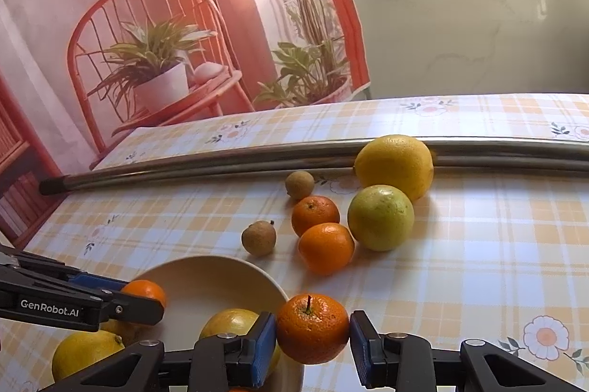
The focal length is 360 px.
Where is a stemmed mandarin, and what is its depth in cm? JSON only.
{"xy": [313, 328], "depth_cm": 13.0}
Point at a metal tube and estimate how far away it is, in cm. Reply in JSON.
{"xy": [234, 169], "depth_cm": 38.1}
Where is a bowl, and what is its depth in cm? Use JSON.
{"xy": [215, 280], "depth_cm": 26.3}
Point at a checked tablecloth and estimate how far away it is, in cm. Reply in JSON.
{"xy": [543, 238], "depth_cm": 22.3}
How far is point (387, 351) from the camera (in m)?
0.099
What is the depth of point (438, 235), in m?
0.256
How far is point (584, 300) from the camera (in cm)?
17.9
